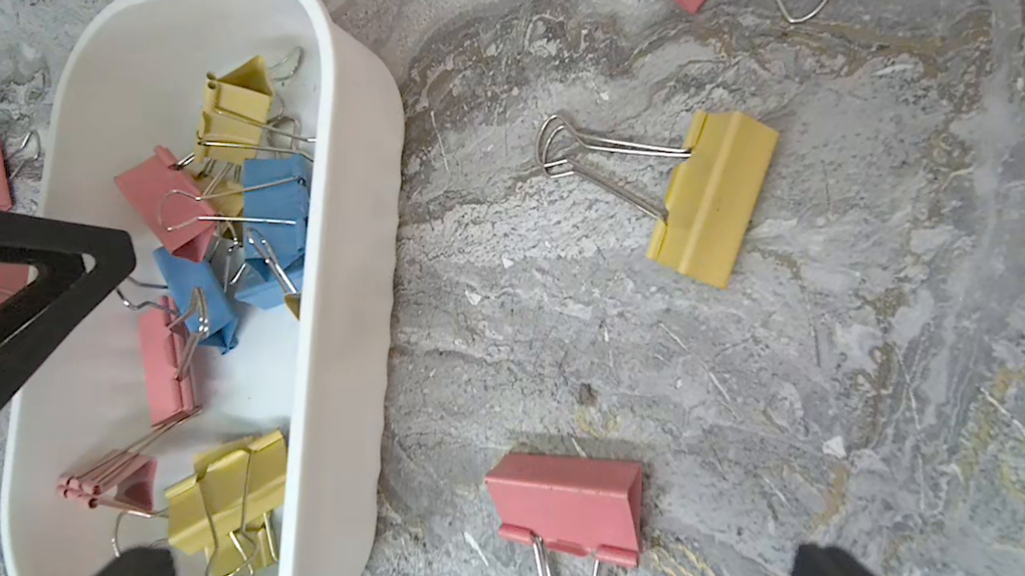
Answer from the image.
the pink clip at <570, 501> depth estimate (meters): 0.226
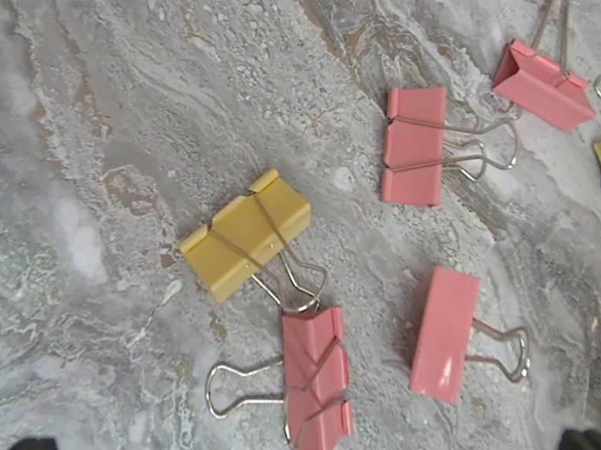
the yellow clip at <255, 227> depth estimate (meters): 0.209
